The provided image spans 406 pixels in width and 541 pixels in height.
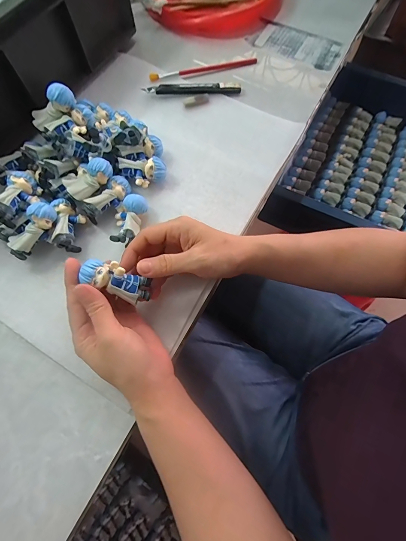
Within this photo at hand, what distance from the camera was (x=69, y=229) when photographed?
31.9 cm

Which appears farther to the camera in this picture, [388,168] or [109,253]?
[388,168]

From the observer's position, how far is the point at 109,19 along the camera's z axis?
1.374 ft

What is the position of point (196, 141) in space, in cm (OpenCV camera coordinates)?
(-0.8, -17.4, 39.2)

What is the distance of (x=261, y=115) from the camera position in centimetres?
41.0

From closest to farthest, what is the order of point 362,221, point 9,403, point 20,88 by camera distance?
1. point 9,403
2. point 20,88
3. point 362,221

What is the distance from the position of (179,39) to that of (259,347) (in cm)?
54.5

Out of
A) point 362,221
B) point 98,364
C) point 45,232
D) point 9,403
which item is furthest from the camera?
point 362,221

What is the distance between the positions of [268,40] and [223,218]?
0.344 m

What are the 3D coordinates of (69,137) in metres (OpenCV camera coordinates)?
(-0.153, -0.153, 0.335)

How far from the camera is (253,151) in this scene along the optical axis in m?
0.388

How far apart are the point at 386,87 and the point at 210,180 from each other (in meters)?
0.593

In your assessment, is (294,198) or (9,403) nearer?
(9,403)

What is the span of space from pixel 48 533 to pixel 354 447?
0.259 m

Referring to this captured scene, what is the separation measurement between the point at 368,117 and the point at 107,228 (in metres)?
0.708

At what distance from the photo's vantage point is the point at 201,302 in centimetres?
31.3

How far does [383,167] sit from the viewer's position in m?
0.645

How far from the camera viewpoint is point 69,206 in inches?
12.89

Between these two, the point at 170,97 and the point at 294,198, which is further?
the point at 294,198

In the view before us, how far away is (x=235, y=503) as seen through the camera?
0.231m

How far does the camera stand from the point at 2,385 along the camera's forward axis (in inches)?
11.03

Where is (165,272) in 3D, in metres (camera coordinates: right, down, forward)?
(-0.034, 0.001, 0.262)

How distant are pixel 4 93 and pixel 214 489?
1.571 ft
